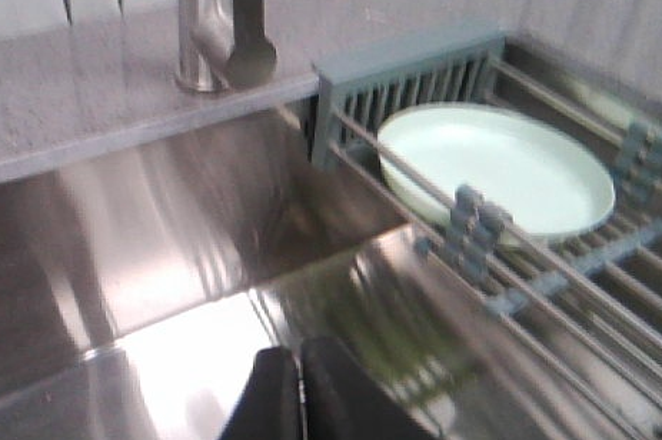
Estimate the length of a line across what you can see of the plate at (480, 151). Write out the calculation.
Real size ≈ 17.4 cm
Endpoints: (404, 113), (609, 215)
Size in the image = sqrt((609 - 404)^2 + (215 - 113)^2) = 229 px
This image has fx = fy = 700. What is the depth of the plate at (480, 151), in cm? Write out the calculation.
Depth = focal length * real size / size in the image = 700 * 17.4 / 229 = 53.2 cm
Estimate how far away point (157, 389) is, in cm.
53.1
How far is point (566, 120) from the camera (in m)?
0.588
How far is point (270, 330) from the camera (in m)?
0.601
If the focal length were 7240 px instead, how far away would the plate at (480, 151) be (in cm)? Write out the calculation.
Depth = focal length * real size / size in the image = 7240 * 17.4 / 229 = 550.1 cm
